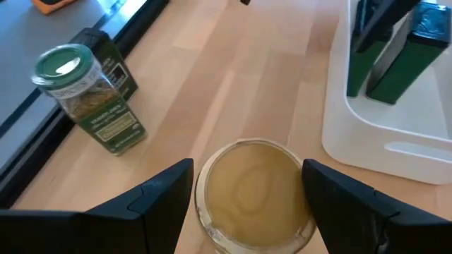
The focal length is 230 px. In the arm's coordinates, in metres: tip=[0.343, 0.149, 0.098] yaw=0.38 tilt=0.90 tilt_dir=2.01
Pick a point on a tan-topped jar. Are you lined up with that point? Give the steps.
Tan-topped jar: at (252, 188)
Spot straight below the gripper: (249, 171)
Offset right in the image ≈ 0.001 m
Offset up in the image ≈ -0.009 m
Image right, in the arm's axes = (cos(yaw), sin(yaw)) = (cos(0.38), sin(0.38)) = (0.929, 0.371)
Image up, in the arm's axes = (-sin(yaw), cos(yaw)) = (-0.371, 0.929)
Move = offset right × image right + offset up × image up = 0.001 × (0.929, 0.371) + (-0.009) × (-0.371, 0.929) = (0.004, -0.008) m
Target = tip + move = (0.343, 0.149) + (0.004, -0.008) = (0.347, 0.141) m
Distance to move = √(0.004² + (-0.008)²) = 0.009 m
Lined up (within 0.02 m)? 0.009 < 0.02, so yes
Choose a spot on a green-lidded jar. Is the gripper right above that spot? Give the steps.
Green-lidded jar: at (88, 99)
Spot straight below the gripper: (249, 171)
Offset right in the image ≈ -0.120 m
Offset up in the image ≈ 0.071 m
Image right, in the arm's axes = (cos(yaw), sin(yaw)) = (cos(0.38), sin(0.38)) = (0.929, 0.371)
Image up, in the arm's axes = (-sin(yaw), cos(yaw)) = (-0.371, 0.929)
Move = offset right × image right + offset up × image up = -0.120 × (0.929, 0.371) + 0.071 × (-0.371, 0.929) = (-0.138, 0.021) m
Target = tip + move = (0.343, 0.149) + (-0.138, 0.021) = (0.205, 0.170) m
Distance to move = √((-0.138)² + 0.021²) = 0.140 m
Lined up (within 0.02 m)? 0.140 ≥ 0.02, so no
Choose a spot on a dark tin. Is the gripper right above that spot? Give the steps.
Dark tin: at (106, 59)
Spot straight below the gripper: (249, 171)
Offset right in the image ≈ -0.140 m
Offset up in the image ≈ 0.141 m
Image right, in the arm's axes = (cos(yaw), sin(yaw)) = (cos(0.38), sin(0.38)) = (0.929, 0.371)
Image up, in the arm's axes = (-sin(yaw), cos(yaw)) = (-0.371, 0.929)
Move = offset right × image right + offset up × image up = -0.140 × (0.929, 0.371) + 0.141 × (-0.371, 0.929) = (-0.182, 0.079) m
Target = tip + move = (0.343, 0.149) + (-0.182, 0.079) = (0.161, 0.228) m
Distance to move = √((-0.182)² + 0.079²) = 0.198 m
Lined up (within 0.02 m)? 0.198 ≥ 0.02, so no
